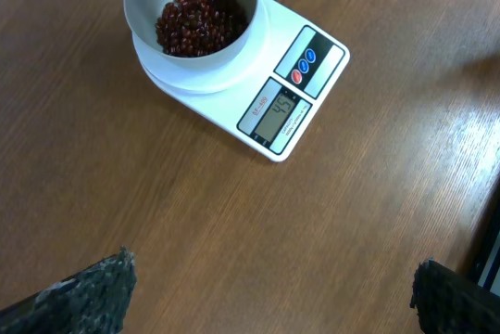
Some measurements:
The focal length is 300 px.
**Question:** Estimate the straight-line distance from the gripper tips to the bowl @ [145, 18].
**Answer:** It's 29.4 centimeters.

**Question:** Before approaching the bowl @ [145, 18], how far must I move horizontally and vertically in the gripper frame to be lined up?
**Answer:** It's 13.0 centimeters to the left and 7.5 centimeters up.

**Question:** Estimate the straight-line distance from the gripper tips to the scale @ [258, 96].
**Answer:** It's 25.2 centimeters.

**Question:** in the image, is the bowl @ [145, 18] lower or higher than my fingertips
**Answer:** The bowl @ [145, 18] is higher in the image.

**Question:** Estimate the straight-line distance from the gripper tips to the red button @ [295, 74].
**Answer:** It's 27.0 centimeters.

